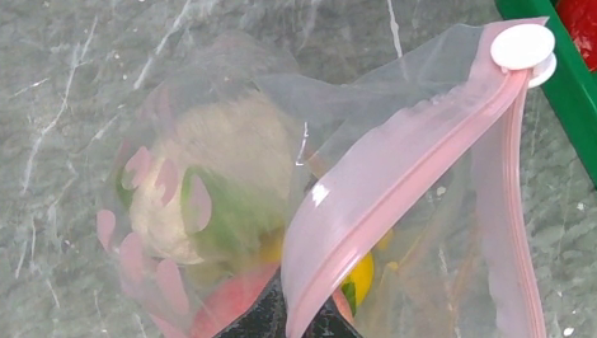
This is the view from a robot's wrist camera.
Operator: What's the camera depth reading for the surface at x=46, y=4?
Robot: 39.8 centimetres
Operator: How distant is the surface at x=210, y=18 from the surface at x=447, y=116?
Robot: 31.5 centimetres
Operator: I want to know how far the surface at x=210, y=18 is from the camera.
Robot: 40.5 centimetres
Operator: Work out how far the surface at x=95, y=325 is from the camera's viewpoint.
Robot: 36.5 centimetres
Operator: Is the surface at x=70, y=273 further back in the scene than the surface at x=447, y=116? Yes or no?
Robot: yes
